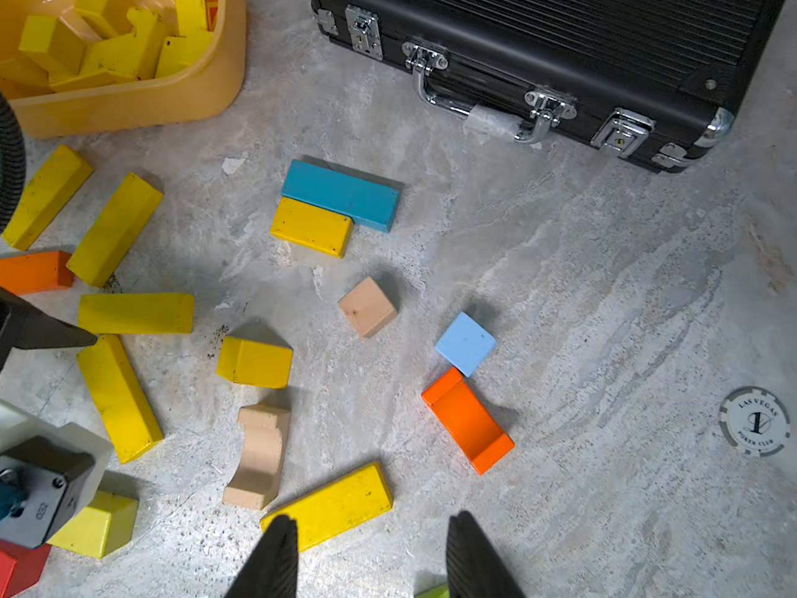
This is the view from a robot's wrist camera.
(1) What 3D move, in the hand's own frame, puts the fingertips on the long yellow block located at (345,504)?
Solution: 10 mm to the left, 158 mm down, 135 mm forward
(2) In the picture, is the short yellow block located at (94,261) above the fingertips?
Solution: Yes
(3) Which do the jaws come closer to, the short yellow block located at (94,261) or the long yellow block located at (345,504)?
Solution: The long yellow block
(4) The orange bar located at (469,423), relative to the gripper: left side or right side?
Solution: Right
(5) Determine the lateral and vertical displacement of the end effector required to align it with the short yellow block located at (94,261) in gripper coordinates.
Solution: 217 mm to the left, 38 mm down
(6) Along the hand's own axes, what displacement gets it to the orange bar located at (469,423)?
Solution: 75 mm to the right, 114 mm down, 161 mm forward
